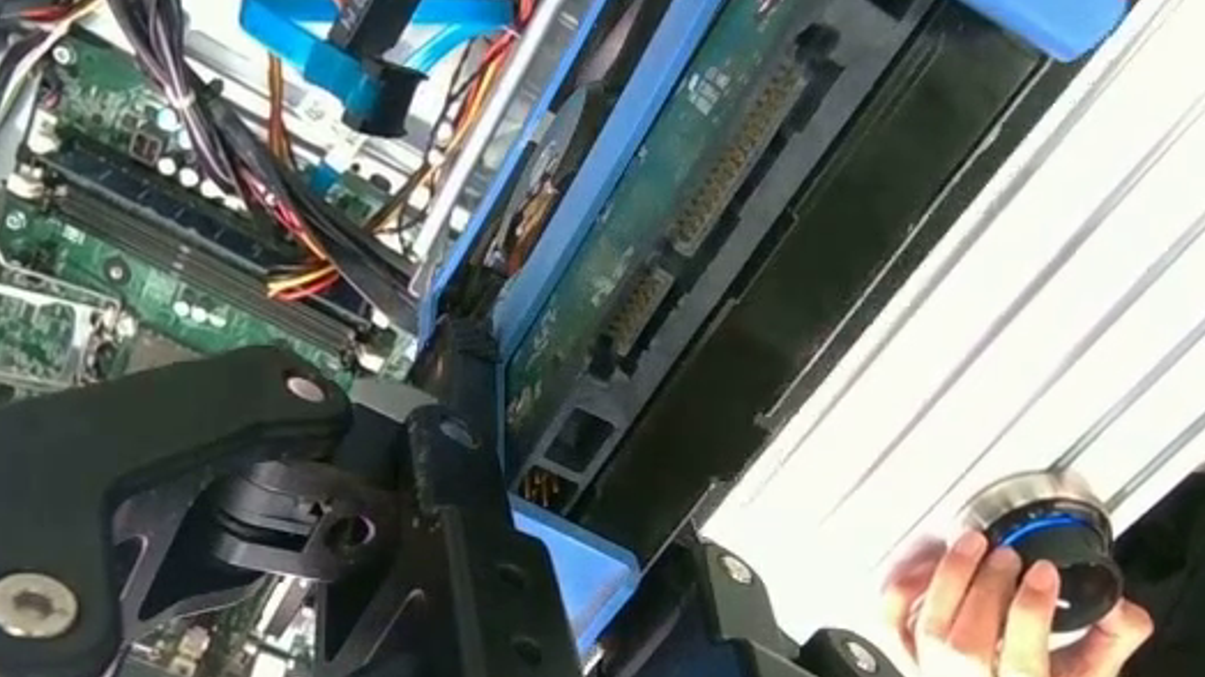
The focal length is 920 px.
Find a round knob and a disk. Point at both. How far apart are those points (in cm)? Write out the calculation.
Round knob: at (1044, 542), depth: about 42.3 cm
Disk: at (671, 219), depth: about 11.2 cm
Gap across the image: about 24.8 cm
Depth gap = 42.3 - 11.2 = 31.1 cm
Straight-line distance = sqrt(gap across the image^2 + depth gap^2) = sqrt(24.8^2 + 31.1^2) = 39.8 cm
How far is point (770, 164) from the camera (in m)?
0.105
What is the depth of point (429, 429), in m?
0.119
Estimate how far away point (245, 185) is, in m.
0.313
